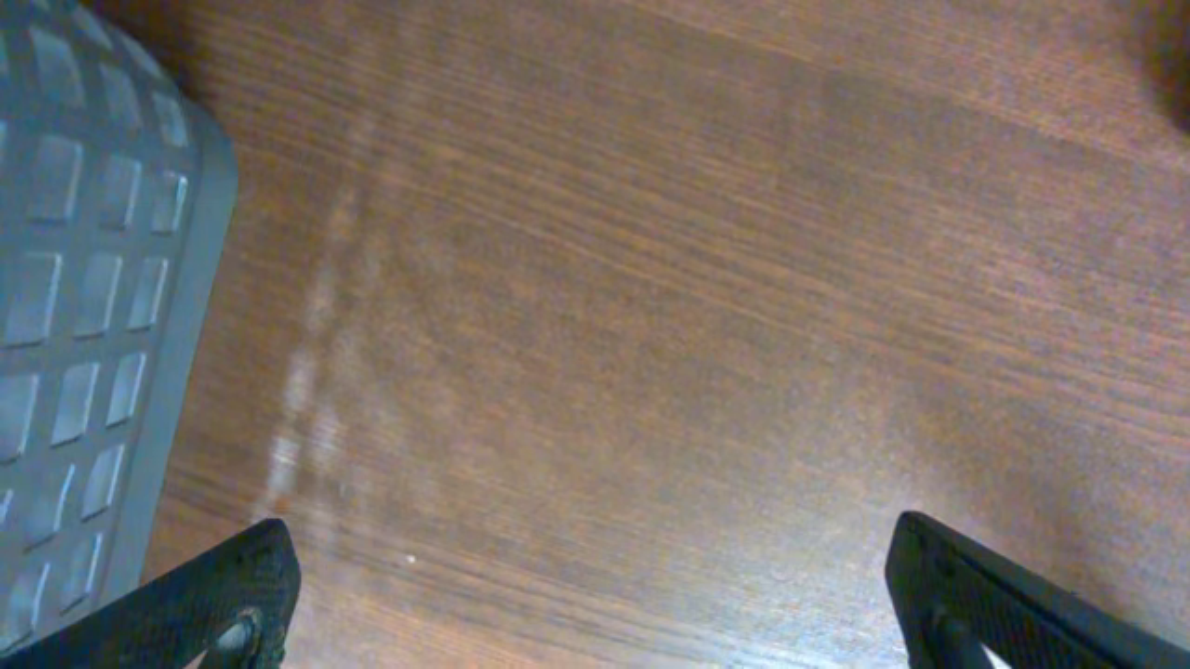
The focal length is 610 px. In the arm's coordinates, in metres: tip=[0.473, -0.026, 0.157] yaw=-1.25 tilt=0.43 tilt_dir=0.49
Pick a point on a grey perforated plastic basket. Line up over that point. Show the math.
Grey perforated plastic basket: at (118, 164)
Where the gripper would land: (622, 401)
Error right in the image ≈ -0.154 m
Error up in the image ≈ 0.082 m
Image right, in the arm's axes = (cos(yaw), sin(yaw)) = (cos(-1.25), sin(-1.25)) = (0.315, -0.949)
Image up, in the arm's axes = (-sin(yaw), cos(yaw)) = (0.949, 0.315)
Move = error right × image right + error up × image up = -0.154 × (0.315, -0.949) + 0.082 × (0.949, 0.315) = (0.029, 0.172) m
New position = tip + move = (0.473, -0.026) + (0.029, 0.172) = (0.502, 0.146) m
Distance to move = √(0.029² + 0.172²) = 0.174 m
Lined up before moving (within 0.02 m)? 0.174 ≥ 0.02, so no
